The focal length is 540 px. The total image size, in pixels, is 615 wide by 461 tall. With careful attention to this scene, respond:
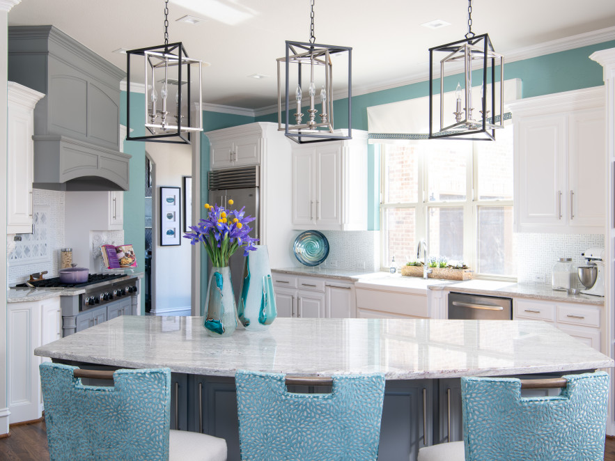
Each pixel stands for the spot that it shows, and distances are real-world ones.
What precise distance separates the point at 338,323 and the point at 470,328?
66 centimetres

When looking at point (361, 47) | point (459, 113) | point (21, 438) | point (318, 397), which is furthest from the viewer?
point (361, 47)

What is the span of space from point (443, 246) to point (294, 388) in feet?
11.1

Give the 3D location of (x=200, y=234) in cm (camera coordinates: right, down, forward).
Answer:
(-49, 2, 246)

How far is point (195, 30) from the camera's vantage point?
403 cm

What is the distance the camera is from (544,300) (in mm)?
3752

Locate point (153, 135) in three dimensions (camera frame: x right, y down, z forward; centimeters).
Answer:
(-67, -41, 234)

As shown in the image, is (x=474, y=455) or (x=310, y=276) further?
(x=310, y=276)

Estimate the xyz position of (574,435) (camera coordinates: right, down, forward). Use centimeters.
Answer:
(81, 62, 160)

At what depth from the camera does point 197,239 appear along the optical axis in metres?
2.47

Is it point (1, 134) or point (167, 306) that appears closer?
point (1, 134)

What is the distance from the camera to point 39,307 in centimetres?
383

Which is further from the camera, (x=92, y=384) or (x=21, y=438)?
(x=21, y=438)

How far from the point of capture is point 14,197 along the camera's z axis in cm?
374

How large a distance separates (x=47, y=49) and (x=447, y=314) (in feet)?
12.0

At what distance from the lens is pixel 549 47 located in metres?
4.23

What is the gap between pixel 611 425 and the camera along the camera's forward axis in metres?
3.39

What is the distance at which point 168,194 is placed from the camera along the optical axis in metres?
7.94

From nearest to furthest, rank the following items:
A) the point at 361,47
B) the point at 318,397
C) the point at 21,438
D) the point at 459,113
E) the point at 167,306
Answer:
the point at 318,397 < the point at 459,113 < the point at 21,438 < the point at 361,47 < the point at 167,306

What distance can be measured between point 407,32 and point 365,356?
2860 millimetres

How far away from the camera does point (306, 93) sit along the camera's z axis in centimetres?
590

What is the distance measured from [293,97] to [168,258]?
334 centimetres

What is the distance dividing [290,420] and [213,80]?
14.7ft
